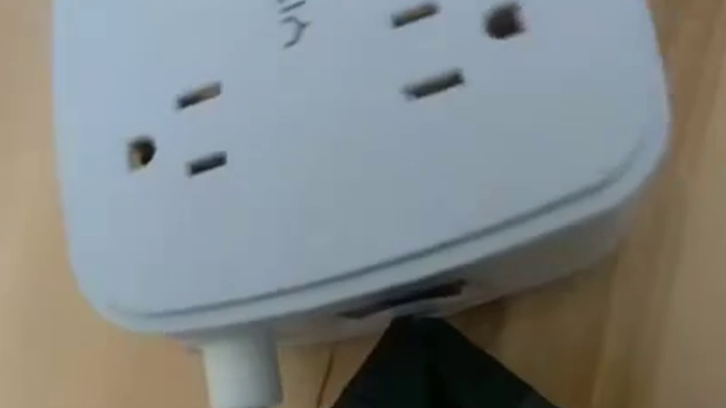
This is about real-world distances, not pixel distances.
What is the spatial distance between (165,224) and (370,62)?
40 millimetres

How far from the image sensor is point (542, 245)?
83 mm

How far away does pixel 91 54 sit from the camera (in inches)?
4.12

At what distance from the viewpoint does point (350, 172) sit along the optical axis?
8.5 cm

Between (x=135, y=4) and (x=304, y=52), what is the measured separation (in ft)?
0.116

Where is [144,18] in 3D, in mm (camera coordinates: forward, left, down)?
(103, 38, -32)

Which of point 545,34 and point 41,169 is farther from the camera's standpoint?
point 41,169

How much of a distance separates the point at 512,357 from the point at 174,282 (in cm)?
6.4

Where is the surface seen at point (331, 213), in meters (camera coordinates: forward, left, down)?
(0.084, 0.005, 0.002)

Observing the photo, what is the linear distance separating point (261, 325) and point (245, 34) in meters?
0.047

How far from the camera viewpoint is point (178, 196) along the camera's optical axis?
9.1 centimetres

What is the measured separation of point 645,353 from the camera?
0.103 metres

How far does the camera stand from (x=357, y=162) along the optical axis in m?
0.085

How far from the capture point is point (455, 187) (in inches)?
3.20

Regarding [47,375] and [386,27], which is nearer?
[386,27]

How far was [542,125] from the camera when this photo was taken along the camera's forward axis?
8.1cm

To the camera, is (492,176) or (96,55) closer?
(492,176)
